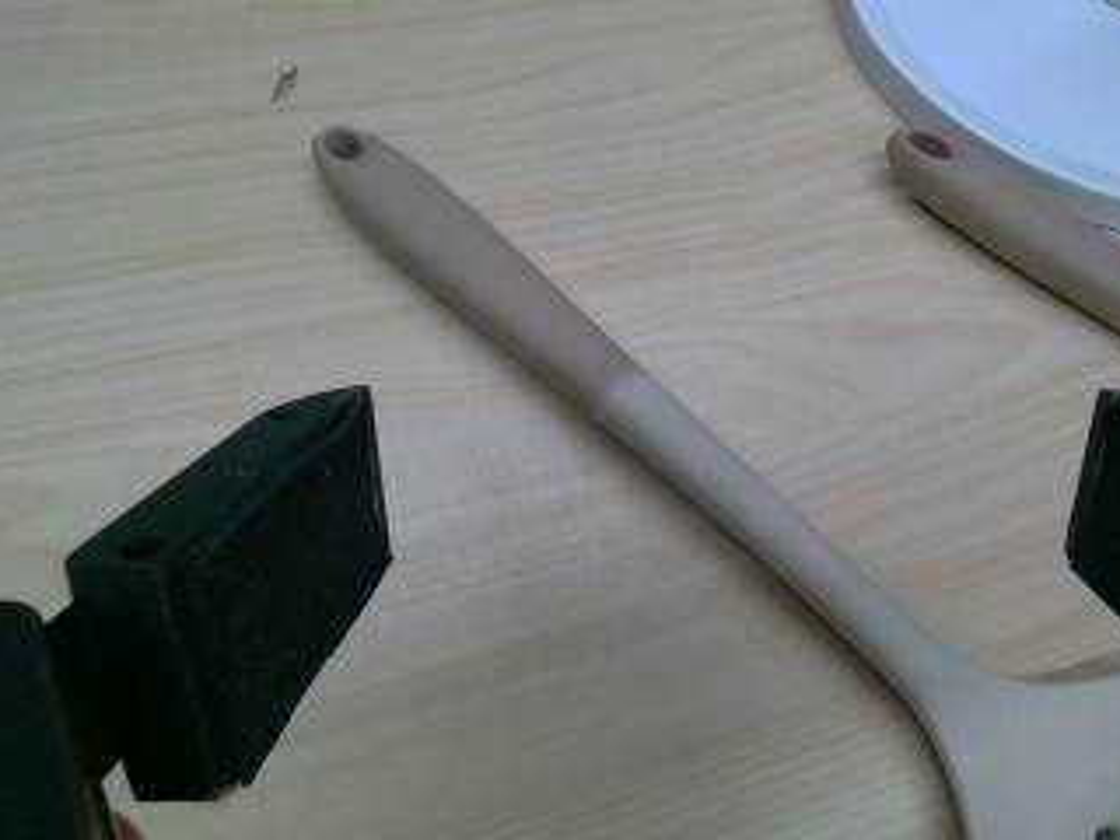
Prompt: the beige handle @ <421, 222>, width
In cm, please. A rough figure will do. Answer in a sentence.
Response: Edge to edge, the beige handle @ <421, 222> spans 2 centimetres.

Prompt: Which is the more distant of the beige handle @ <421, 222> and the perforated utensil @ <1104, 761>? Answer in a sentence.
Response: Between the perforated utensil @ <1104, 761> and the beige handle @ <421, 222>, the one that lies farther from the camera is the beige handle.

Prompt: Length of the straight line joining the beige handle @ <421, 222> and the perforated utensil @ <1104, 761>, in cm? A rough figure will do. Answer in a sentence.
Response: The Euclidean distance from the beige handle @ <421, 222> to the perforated utensil @ <1104, 761> measures 20 centimetres.

